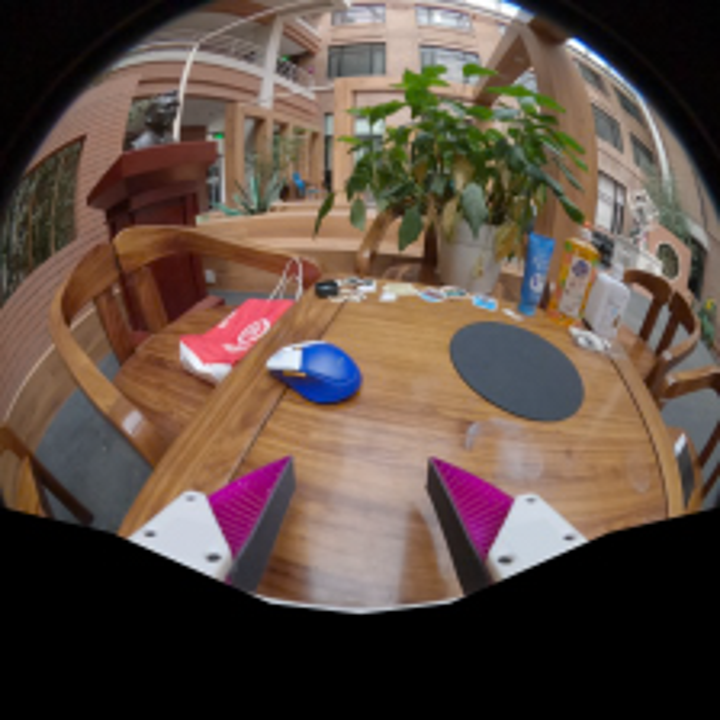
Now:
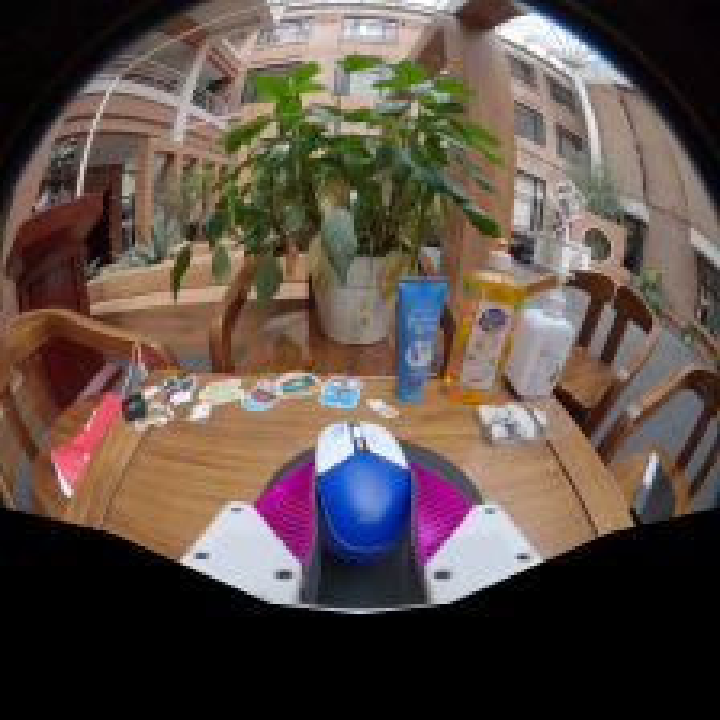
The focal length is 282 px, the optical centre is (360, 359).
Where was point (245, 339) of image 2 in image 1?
hidden
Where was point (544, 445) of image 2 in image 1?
[608, 358]
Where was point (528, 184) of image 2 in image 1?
[609, 187]
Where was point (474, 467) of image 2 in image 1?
[569, 354]
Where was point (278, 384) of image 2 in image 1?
[441, 290]
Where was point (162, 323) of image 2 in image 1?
hidden
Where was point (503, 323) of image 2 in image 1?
[586, 272]
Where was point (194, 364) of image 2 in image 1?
hidden
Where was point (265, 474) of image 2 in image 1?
[449, 330]
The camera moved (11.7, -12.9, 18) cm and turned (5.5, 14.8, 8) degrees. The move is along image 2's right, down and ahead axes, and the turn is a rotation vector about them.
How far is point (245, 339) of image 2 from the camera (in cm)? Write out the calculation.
In image 1: hidden, so can't triangulate
Depth ≈ 131.5 cm
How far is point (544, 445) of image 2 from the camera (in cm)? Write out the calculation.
In image 1: (608, 358)
Lens distortion: too large to triangulate
Depth ≈ 29.4 cm
